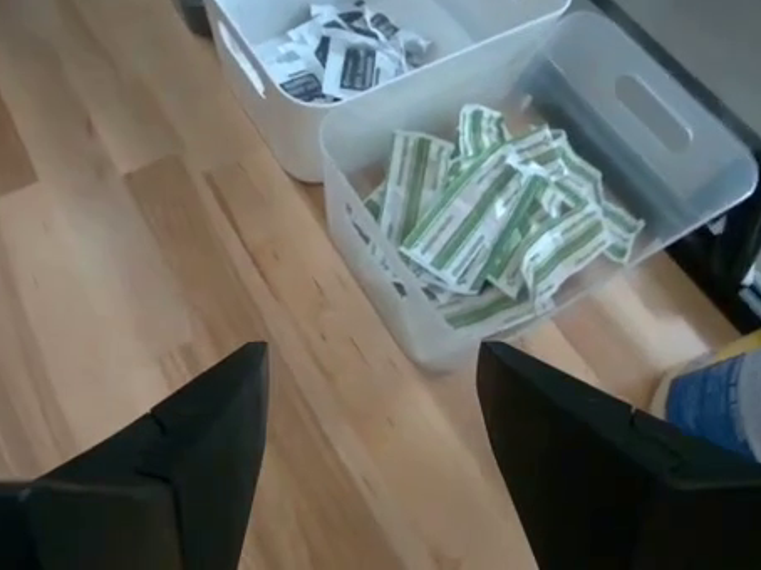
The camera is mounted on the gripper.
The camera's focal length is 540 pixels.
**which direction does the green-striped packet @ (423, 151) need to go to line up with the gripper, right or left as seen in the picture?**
Left.

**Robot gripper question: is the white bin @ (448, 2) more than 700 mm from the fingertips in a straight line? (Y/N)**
N.

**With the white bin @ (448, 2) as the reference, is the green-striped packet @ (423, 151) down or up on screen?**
Down.

